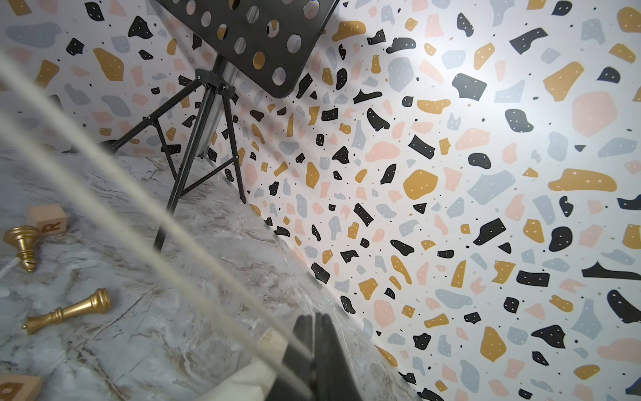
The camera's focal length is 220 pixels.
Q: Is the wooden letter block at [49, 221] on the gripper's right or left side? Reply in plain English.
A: That's left.
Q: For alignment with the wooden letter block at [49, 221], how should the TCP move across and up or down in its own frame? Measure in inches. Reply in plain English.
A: It's 14.8 in left and 3.1 in down.
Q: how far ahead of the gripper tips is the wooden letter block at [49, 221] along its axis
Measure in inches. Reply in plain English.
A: Around 8.0 in to go.
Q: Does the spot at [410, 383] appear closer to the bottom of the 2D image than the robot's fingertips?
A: Yes.
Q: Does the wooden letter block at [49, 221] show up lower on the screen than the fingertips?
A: No.
